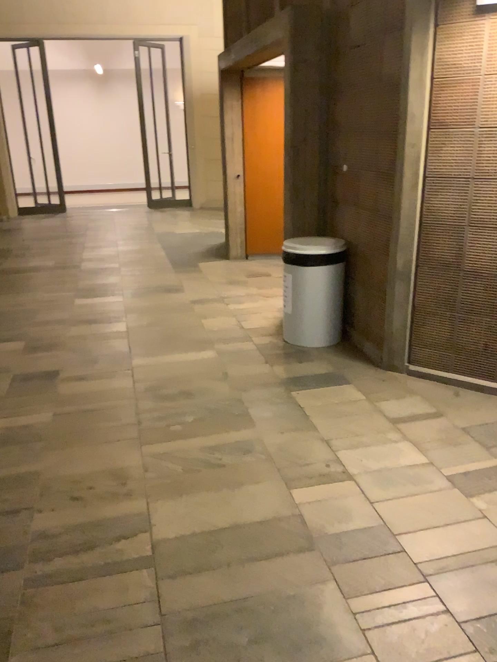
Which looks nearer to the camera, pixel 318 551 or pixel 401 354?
pixel 318 551

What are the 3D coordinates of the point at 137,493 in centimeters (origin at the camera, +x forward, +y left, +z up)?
(239, 48, -74)

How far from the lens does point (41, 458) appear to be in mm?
2670

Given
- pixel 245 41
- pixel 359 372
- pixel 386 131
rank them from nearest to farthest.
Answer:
1. pixel 386 131
2. pixel 359 372
3. pixel 245 41

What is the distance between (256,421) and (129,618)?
4.43ft

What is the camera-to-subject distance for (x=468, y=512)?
2.23 m

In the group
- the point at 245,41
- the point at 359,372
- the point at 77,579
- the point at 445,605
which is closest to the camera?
the point at 445,605

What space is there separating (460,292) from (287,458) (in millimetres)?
1407

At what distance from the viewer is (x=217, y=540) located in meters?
2.10

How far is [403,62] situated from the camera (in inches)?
119

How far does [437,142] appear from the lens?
3.00 m

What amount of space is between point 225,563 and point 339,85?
3.26 metres

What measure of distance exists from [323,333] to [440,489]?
1728 mm

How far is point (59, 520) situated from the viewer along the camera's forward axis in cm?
223

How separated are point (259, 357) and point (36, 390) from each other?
1.45 m

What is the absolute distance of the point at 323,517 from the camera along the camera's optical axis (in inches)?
87.6

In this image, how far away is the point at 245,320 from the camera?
4.51 m

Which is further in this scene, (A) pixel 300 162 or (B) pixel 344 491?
(A) pixel 300 162

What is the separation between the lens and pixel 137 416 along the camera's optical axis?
306 centimetres

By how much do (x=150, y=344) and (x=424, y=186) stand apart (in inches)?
85.8

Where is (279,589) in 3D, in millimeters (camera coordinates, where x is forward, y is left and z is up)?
(1875, -109, -902)

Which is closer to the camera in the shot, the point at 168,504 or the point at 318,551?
the point at 318,551

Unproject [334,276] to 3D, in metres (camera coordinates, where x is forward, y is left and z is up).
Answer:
(3.87, -0.61, 0.33)
